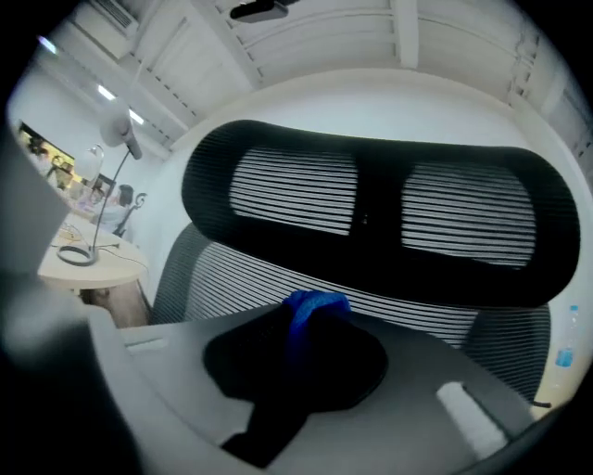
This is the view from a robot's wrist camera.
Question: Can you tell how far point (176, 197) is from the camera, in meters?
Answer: 1.20 m

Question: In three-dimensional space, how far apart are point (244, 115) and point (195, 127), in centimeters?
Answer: 143 cm

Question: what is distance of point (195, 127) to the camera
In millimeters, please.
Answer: 1696 mm

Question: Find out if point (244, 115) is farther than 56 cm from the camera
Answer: Yes

